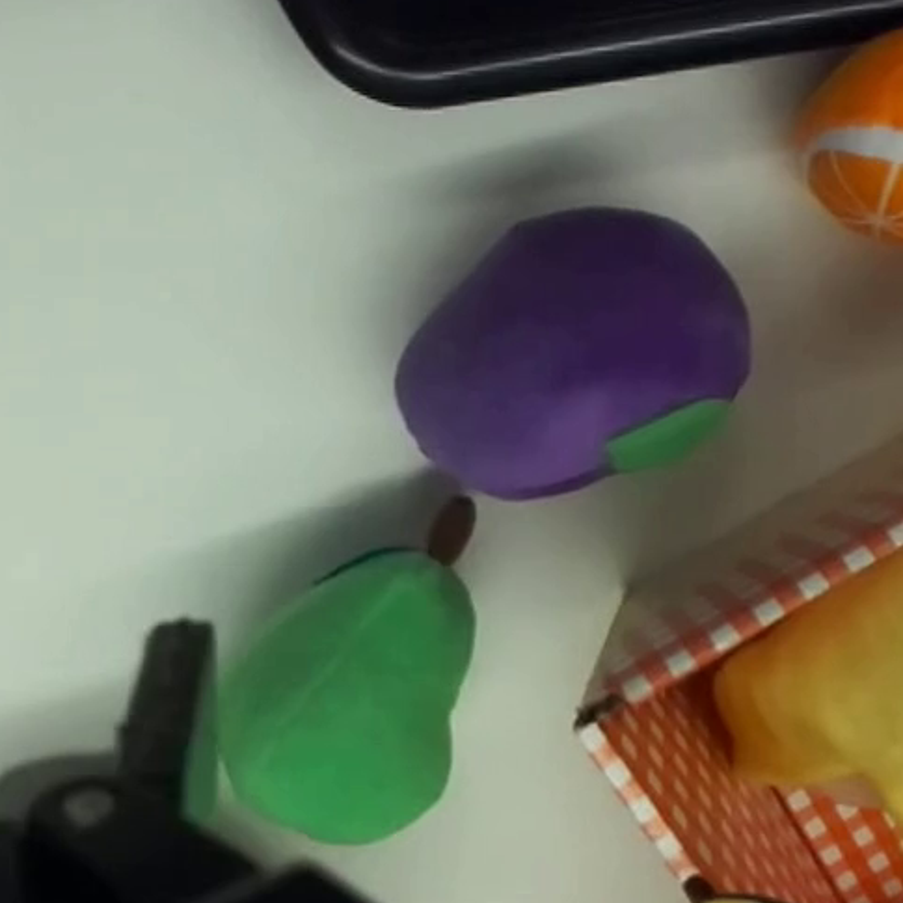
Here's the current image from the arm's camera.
In photo terms, if a rope tied to the yellow toy @ [848, 693] is pulled leftwards, does the yellow toy @ [848, 693] move away from the centre or toward the centre? toward the centre
If this image were a map with north pointing down, which of the purple toy @ [578, 352] or the green pear would lie further north? the green pear
To swap the places of the yellow toy @ [848, 693] and the purple toy @ [578, 352], which way in the image must the yellow toy @ [848, 693] move, left or right? left
Sweeping your gaze from the left side of the picture, which of the purple toy @ [578, 352] or the green pear would you notice later? the purple toy
